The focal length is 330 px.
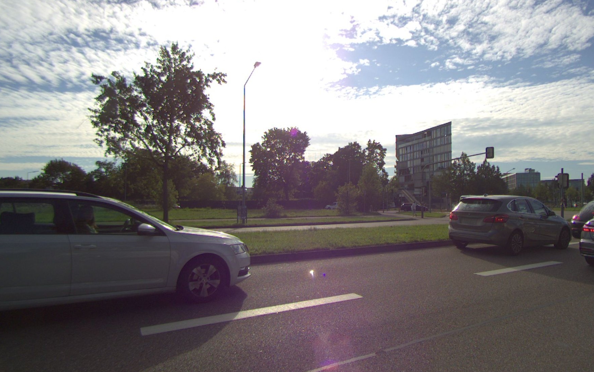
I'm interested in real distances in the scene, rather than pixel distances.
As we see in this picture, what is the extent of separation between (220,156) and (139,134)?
15.9 feet

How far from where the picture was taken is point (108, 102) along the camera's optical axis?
18.7m

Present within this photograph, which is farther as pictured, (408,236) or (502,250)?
(408,236)

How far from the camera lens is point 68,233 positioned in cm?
399

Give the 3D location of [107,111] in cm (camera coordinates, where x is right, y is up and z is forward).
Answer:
(-1116, 423, 2019)

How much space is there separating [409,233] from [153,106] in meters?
15.1

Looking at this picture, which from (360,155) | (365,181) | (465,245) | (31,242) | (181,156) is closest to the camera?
(31,242)

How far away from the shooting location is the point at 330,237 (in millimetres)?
9538

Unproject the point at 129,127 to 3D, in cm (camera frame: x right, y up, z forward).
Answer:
(-1073, 358, 2187)

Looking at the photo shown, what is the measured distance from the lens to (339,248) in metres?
8.56

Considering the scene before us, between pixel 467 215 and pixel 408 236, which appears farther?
pixel 408 236

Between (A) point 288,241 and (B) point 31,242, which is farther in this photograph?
(A) point 288,241

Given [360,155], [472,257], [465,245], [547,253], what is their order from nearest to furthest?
[472,257] → [547,253] → [465,245] → [360,155]

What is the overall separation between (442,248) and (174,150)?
17410 mm

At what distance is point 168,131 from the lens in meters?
20.9

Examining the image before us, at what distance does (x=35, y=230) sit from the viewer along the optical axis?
3823 millimetres

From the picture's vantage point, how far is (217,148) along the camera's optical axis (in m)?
23.1

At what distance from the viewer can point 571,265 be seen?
22.7 feet

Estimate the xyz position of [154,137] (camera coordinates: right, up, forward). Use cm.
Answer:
(-938, 308, 2244)

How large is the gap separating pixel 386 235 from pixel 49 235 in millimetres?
8551

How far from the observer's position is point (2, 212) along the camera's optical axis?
13.8ft

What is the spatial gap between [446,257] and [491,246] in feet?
9.23

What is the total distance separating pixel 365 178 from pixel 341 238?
36681 mm
